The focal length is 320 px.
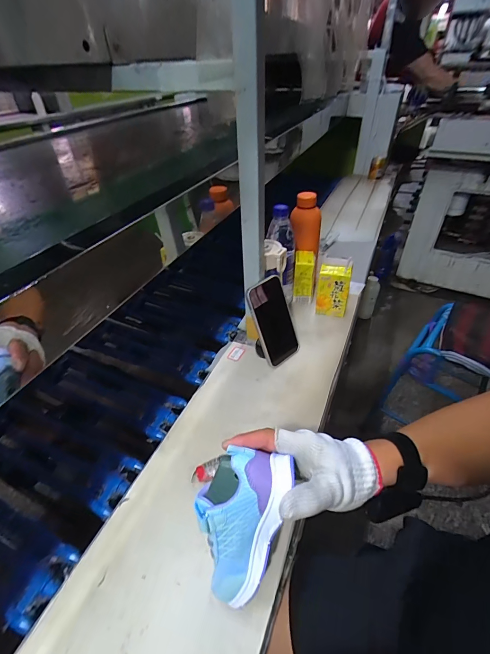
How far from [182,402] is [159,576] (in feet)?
0.995

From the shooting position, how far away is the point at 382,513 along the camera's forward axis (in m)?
0.371

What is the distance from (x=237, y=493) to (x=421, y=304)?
192.0cm

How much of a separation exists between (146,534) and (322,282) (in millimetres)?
528

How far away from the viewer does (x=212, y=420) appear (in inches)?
20.66

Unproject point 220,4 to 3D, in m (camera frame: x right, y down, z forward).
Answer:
(-0.029, -0.382, 0.377)

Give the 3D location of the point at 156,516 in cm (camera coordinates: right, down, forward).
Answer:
(-11.6, 24.8, 41.8)

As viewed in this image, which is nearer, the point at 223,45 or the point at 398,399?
the point at 223,45

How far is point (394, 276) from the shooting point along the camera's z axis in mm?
1991

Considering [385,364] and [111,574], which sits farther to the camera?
[385,364]

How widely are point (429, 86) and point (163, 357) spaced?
7.303 ft

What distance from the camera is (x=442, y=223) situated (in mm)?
1763

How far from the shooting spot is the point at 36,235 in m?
0.400

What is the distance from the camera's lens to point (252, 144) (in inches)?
16.90

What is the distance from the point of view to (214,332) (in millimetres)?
804

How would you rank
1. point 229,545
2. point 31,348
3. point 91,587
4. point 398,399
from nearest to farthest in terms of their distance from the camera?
point 229,545 < point 91,587 < point 31,348 < point 398,399

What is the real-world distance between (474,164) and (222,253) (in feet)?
4.952

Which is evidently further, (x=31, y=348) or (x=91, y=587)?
(x=31, y=348)

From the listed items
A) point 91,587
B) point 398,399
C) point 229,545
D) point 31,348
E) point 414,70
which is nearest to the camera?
point 229,545

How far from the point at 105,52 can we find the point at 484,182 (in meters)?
1.829

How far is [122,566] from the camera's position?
382 millimetres

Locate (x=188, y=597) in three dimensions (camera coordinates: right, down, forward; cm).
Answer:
(-6.3, 30.6, 35.9)

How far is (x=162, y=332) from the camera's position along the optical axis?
2.745ft
